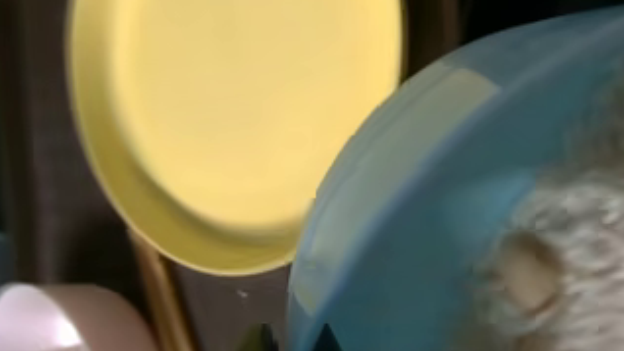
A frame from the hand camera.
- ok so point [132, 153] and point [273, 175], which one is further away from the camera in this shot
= point [132, 153]
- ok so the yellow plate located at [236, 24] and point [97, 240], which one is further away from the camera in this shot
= point [97, 240]
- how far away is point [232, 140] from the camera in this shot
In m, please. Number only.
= 0.277
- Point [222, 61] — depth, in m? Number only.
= 0.274
